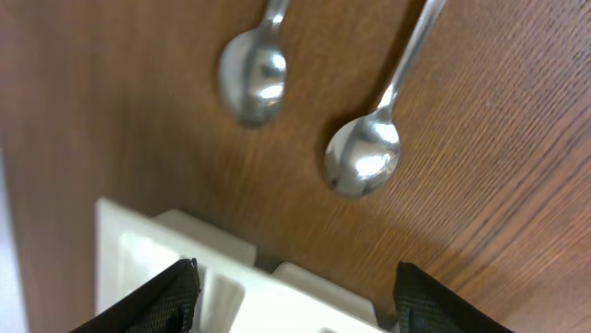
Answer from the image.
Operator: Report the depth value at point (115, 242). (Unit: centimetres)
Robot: It's 21.1 centimetres away.
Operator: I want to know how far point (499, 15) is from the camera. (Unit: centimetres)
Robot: The depth is 14.4 centimetres.
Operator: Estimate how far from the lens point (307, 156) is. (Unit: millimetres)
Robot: Maybe 202 millimetres.
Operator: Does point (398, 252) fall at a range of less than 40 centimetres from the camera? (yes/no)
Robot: yes
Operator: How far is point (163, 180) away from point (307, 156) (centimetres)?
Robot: About 12.4 centimetres.
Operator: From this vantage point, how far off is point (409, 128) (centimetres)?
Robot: 17.6 centimetres from the camera.
